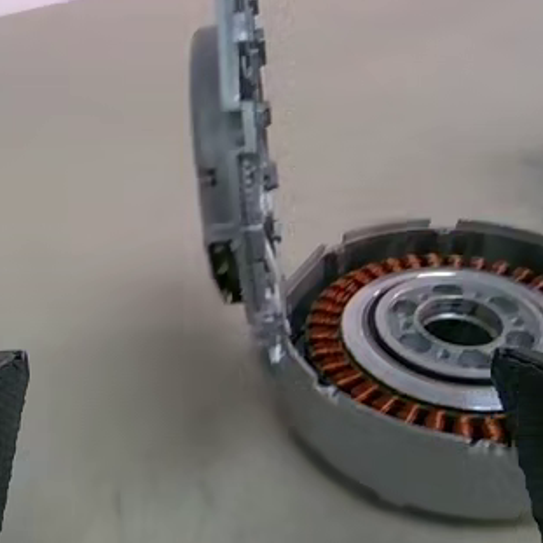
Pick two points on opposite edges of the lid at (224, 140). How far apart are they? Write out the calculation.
Actual span ≈ 1.2 cm
Endpoints: (194, 143), (266, 137)
Span in pixels = √((266 − 194)² + (143 − 137)²) = 72 px
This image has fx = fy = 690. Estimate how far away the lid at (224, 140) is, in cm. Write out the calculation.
Depth = focal length × actual span ÷ span in pixels = 690 × 1.2 ÷ 72 = 11.5 cm
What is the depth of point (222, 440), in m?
0.155
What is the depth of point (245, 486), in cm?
14.5
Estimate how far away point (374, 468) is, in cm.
13.7
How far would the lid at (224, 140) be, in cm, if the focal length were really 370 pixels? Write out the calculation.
Depth = focal length × actual span ÷ span in pixels = 370 × 1.2 ÷ 72 = 6.2 cm
